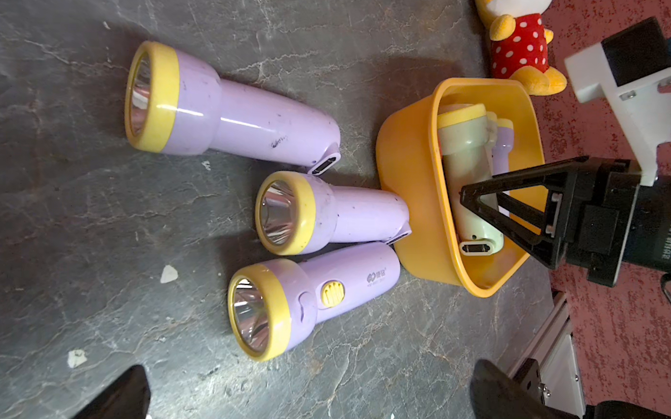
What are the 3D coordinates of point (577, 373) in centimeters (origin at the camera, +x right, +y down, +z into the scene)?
(43.7, 27.8, 64.1)

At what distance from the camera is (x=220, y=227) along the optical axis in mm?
184

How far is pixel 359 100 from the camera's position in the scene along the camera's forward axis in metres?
0.280

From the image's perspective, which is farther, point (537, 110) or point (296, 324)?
point (537, 110)

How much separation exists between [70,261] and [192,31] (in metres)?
0.131

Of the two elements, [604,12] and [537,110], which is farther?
[537,110]

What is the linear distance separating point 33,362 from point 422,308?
0.284 meters

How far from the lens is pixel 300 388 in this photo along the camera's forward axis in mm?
216

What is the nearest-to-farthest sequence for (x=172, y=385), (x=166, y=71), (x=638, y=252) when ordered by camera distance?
(x=166, y=71) < (x=172, y=385) < (x=638, y=252)

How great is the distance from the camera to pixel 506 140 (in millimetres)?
342

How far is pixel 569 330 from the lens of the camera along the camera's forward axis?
63.2 centimetres

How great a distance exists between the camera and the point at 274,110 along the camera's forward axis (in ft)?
0.560

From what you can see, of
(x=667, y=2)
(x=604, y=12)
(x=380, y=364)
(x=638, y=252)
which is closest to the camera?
(x=638, y=252)

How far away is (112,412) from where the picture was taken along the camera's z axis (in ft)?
0.247

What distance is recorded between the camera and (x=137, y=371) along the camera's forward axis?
0.287 ft

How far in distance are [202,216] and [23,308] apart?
0.082 meters

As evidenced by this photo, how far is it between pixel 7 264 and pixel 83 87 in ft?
0.258

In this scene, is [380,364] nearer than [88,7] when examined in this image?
No

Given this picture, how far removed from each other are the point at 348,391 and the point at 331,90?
21.6cm

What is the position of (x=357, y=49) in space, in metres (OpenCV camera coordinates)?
(0.019, -0.133, 0.283)

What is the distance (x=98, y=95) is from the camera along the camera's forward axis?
0.475 feet

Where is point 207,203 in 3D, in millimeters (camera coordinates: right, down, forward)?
(-73, -4, 179)

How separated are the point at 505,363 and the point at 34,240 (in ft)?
1.618
